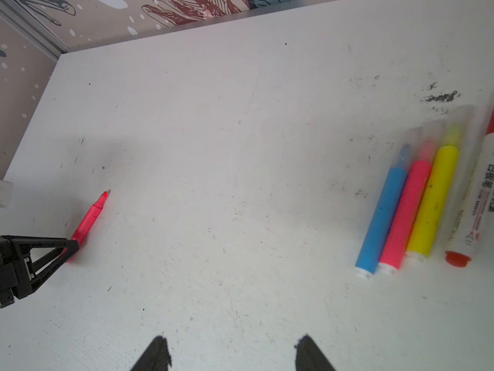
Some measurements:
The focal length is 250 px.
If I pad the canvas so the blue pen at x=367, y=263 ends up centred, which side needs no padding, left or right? left
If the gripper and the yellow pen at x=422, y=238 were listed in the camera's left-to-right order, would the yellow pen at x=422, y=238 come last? yes
